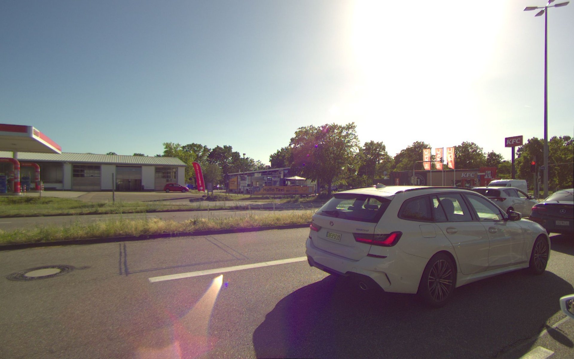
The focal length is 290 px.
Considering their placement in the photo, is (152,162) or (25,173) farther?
(152,162)

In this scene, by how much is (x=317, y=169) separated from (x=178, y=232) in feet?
83.5

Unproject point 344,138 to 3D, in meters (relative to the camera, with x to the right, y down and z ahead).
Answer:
(6.43, -4.72, 34.00)

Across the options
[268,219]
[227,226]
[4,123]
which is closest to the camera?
[227,226]

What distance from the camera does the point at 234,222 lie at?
9.25 metres

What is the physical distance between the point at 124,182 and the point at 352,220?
2192 inches

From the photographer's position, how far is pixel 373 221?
342 centimetres

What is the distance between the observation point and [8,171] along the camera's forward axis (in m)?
34.1

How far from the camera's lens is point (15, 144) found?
33.6 meters

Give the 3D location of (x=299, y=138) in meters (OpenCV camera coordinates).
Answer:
(1.06, -4.40, 31.44)

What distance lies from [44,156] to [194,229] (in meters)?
52.0

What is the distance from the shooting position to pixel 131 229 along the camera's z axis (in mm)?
7706

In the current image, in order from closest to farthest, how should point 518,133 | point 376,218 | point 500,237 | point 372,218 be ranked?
point 376,218 → point 372,218 → point 500,237 → point 518,133

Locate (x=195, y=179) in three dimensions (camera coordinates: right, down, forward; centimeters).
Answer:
(-1061, -25, 3330)

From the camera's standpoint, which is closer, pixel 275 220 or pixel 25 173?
pixel 275 220

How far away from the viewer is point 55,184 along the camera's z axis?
45.5m

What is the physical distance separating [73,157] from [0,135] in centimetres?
2162

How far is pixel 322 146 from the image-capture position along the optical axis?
30643 millimetres

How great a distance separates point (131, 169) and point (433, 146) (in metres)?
55.8

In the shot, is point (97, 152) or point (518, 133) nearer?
point (97, 152)

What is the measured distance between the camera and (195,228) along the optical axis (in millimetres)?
8393

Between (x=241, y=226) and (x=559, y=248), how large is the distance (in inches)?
319

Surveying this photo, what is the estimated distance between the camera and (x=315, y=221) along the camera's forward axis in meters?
4.13
